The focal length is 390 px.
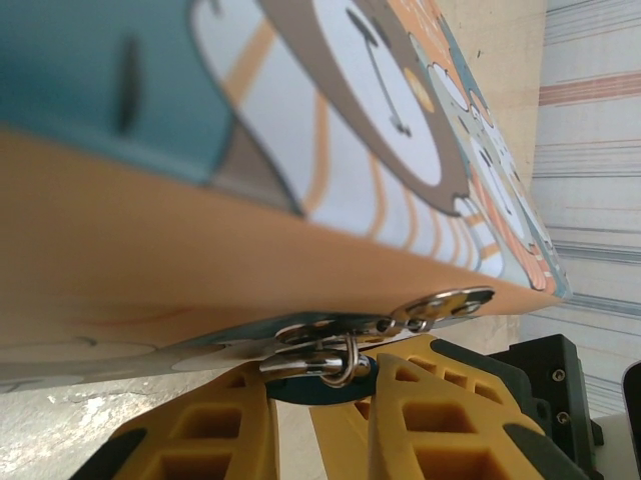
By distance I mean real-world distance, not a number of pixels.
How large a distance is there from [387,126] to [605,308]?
63.8cm

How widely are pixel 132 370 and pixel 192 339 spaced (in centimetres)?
3.2

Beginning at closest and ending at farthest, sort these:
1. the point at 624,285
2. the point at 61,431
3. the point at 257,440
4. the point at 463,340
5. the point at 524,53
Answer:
the point at 257,440 < the point at 61,431 < the point at 463,340 < the point at 524,53 < the point at 624,285

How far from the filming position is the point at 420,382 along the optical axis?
79mm

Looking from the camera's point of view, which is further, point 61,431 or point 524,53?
point 524,53

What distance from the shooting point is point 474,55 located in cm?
34.9

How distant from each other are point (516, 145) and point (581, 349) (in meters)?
0.33

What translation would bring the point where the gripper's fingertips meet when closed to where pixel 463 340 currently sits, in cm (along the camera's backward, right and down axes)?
(-30.2, 14.6, 6.7)

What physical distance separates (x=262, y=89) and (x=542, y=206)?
2.135 feet

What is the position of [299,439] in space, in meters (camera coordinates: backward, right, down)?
(-0.222, -0.010, 0.113)

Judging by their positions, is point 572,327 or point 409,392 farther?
point 572,327

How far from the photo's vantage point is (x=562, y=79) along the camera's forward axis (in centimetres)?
56.0

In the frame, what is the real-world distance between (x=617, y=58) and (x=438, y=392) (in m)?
0.64

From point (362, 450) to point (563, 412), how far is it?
8.2cm

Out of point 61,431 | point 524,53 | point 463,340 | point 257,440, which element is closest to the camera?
point 257,440

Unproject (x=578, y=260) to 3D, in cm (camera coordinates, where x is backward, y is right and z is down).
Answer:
(-56.0, 37.6, 3.0)

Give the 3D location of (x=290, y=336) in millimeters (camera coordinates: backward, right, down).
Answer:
(-73, -5, 18)

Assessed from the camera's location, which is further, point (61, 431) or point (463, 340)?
point (463, 340)

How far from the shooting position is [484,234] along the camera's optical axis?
6.9 cm

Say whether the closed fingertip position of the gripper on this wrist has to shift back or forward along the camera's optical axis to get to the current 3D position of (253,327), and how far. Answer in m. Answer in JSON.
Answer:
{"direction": "back", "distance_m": 0.027}

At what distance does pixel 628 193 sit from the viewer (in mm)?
519

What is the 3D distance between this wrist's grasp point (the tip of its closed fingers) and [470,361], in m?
0.07

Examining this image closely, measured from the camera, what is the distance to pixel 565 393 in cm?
14.1

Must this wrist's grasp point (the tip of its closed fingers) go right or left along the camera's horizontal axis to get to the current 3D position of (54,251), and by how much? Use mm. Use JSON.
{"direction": "left", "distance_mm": 25}

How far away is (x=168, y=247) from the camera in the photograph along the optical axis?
0.04m

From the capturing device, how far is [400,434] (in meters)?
0.06

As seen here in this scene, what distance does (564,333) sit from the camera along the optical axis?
0.58 metres
